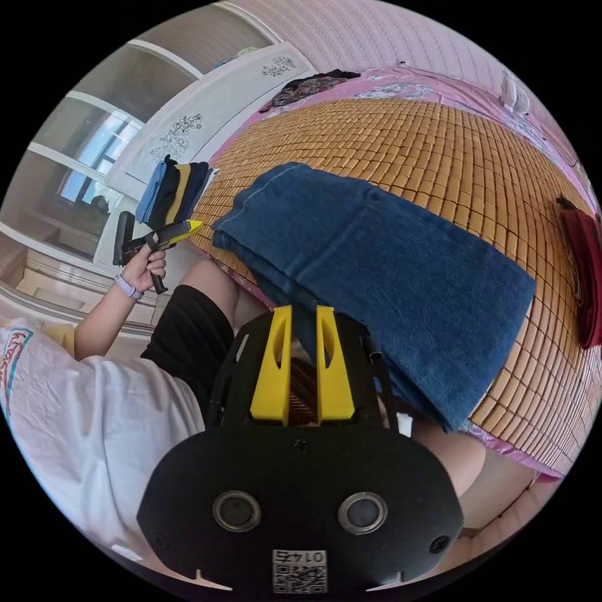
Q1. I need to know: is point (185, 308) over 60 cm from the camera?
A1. No

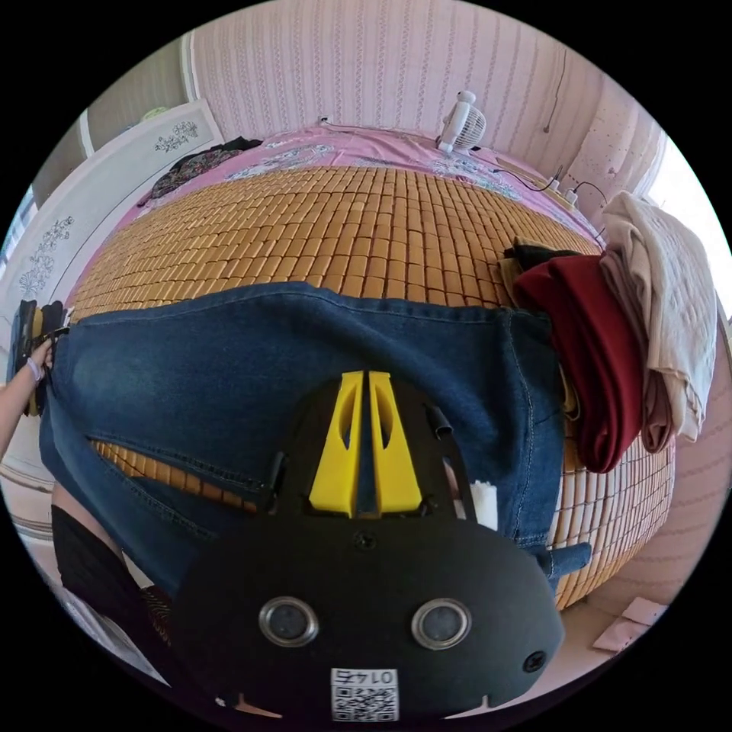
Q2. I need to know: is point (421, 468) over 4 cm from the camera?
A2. Yes

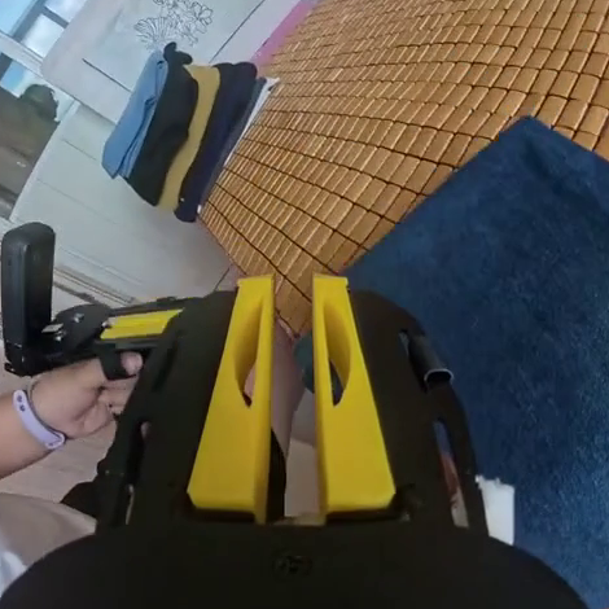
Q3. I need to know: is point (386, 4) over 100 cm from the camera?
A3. No

